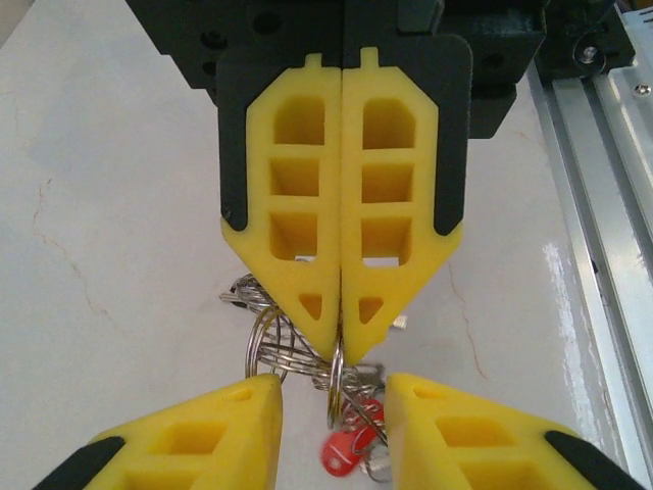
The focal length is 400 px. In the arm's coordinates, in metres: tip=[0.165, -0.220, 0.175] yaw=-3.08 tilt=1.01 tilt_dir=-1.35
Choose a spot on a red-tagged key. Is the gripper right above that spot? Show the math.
Red-tagged key: at (342, 455)
Going straight down, the gripper lands at: (333, 393)
Error right in the image ≈ -0.033 m (measured in the arm's xy plane; from this camera angle, the point appears right of the landing spot)
Error up in the image ≈ -0.004 m
Image right, in the arm's axes = (cos(yaw), sin(yaw)) = (cos(-3.08), sin(-3.08)) = (-0.998, -0.062)
Image up, in the arm's axes = (-sin(yaw), cos(yaw)) = (0.062, -0.998)
Move = error right × image right + error up × image up = -0.033 × (-0.998, -0.062) + (-0.004) × (0.062, -0.998) = (0.033, 0.006) m
Goal = tip + move = (0.165, -0.220) + (0.033, 0.006) = (0.198, -0.214) m
Distance to move = √(0.033² + 0.006²) = 0.034 m
Lined up (within 0.02 m)? 0.034 ≥ 0.02, so no
